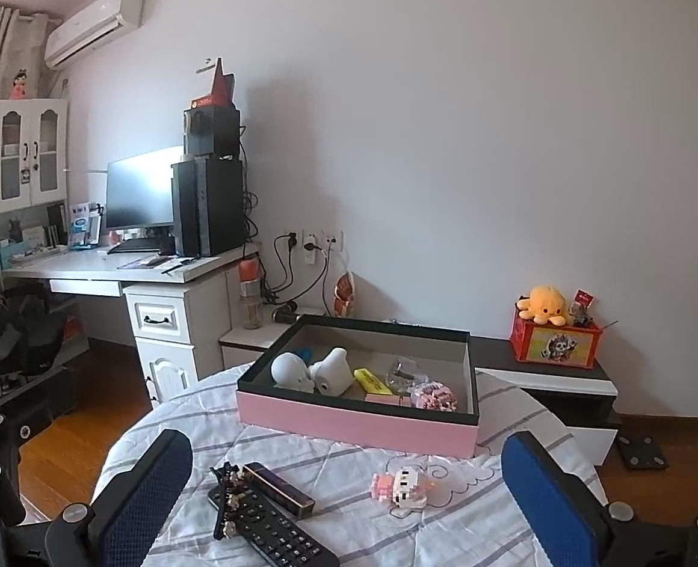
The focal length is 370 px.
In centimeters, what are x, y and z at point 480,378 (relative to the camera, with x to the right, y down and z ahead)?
(19.7, 13.8, 51.6)

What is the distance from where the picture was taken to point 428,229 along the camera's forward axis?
4.583 ft

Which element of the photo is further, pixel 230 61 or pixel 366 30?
pixel 230 61

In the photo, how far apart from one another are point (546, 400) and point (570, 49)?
1.37 metres

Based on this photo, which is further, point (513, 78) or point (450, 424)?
point (513, 78)

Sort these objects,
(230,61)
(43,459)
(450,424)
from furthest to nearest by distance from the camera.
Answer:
(230,61), (43,459), (450,424)

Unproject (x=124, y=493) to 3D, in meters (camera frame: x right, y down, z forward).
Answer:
(-0.053, 0.047, 0.064)

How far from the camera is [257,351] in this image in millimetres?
1262

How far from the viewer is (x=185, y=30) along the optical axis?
1.42 m

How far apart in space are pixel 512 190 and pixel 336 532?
1327 millimetres

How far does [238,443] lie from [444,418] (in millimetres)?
227

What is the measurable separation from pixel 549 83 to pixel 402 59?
58.0cm

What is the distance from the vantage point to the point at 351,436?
0.38 metres

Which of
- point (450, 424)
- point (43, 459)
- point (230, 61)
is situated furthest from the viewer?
point (230, 61)

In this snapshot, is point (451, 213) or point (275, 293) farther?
point (275, 293)

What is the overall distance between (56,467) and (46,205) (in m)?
1.65

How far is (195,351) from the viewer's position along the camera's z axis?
3.820ft

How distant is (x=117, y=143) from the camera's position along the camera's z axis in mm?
1646

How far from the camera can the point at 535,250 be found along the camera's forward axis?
131.0 cm

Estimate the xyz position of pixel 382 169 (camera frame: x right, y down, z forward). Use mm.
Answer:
(130, -443, 1383)

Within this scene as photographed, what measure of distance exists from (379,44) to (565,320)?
1.26m

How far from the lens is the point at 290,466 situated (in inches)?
13.50

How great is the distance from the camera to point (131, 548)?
0.06m
